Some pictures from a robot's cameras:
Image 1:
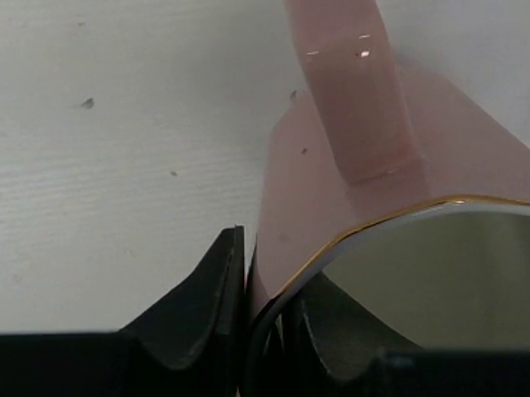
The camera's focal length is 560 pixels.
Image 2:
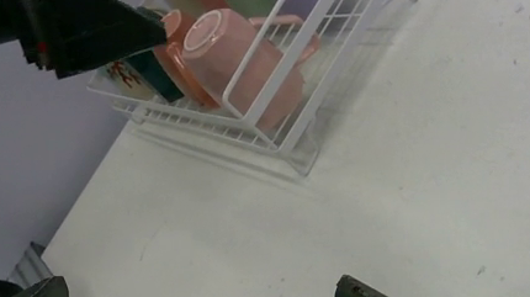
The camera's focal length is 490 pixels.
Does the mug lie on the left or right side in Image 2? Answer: left
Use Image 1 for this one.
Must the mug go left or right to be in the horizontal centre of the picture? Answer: left
